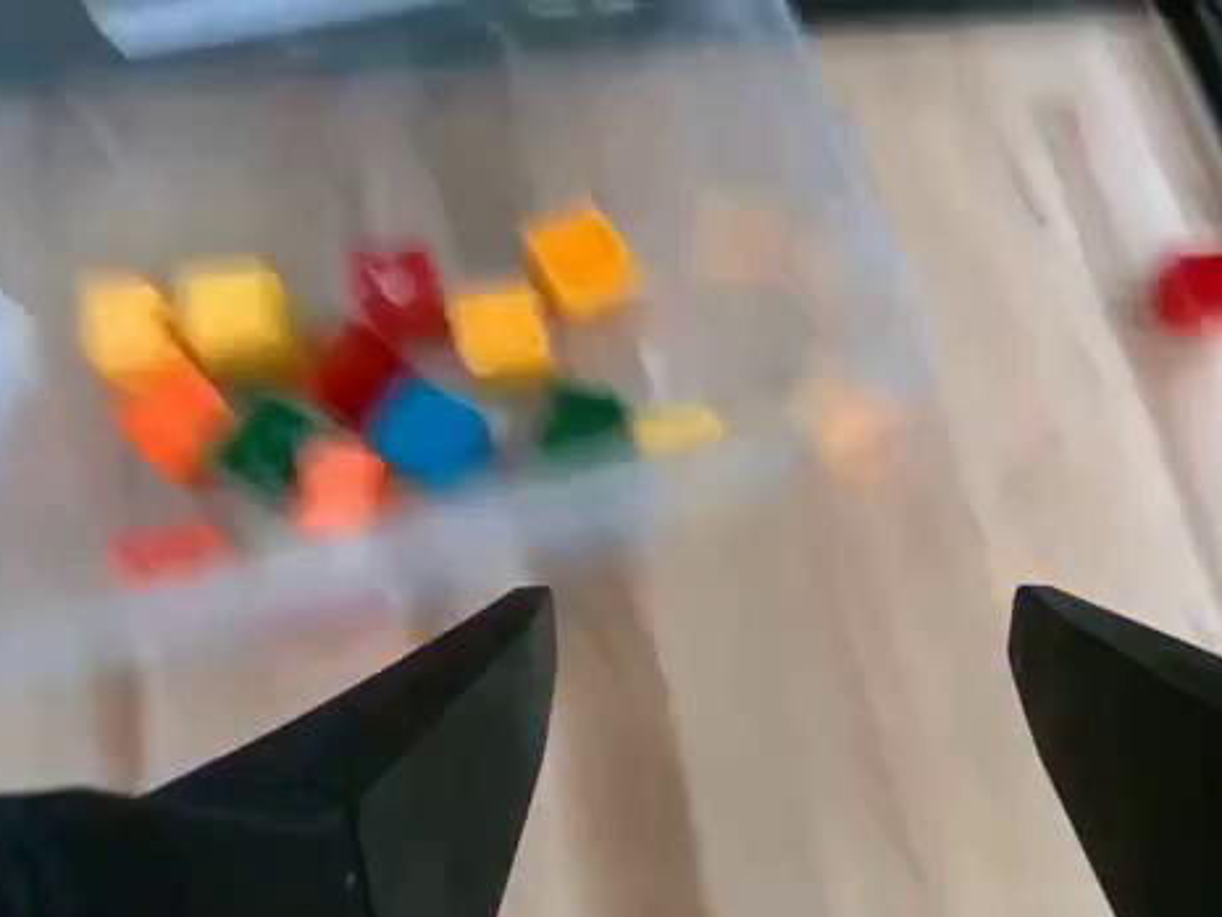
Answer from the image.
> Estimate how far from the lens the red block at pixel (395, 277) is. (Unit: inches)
It's 13.1 in away.
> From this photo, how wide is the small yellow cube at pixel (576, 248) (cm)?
About 3.8 cm across.
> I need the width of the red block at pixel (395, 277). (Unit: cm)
I'd put it at 3.2 cm.
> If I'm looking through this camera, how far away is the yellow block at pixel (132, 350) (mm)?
Roughly 292 mm from the viewpoint.
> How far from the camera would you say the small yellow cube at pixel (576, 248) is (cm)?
Somewhere near 34.4 cm.
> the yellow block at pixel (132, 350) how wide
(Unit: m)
It's about 0.031 m across.
